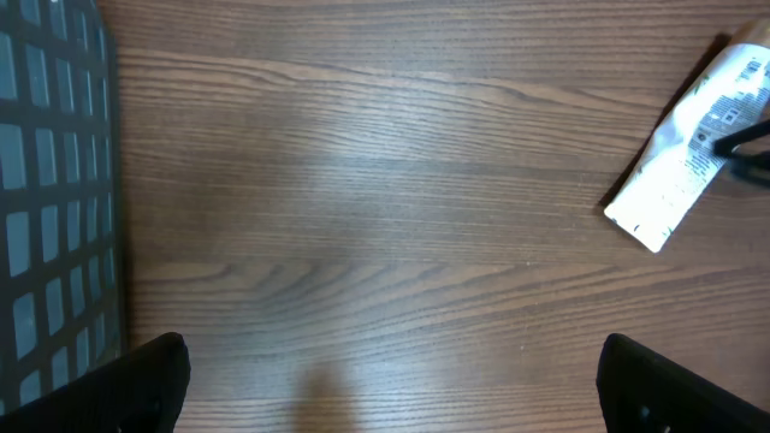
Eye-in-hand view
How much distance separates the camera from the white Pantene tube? 34.5 centimetres
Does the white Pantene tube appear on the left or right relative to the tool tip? Right
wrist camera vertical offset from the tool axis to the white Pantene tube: 1.0 centimetres up
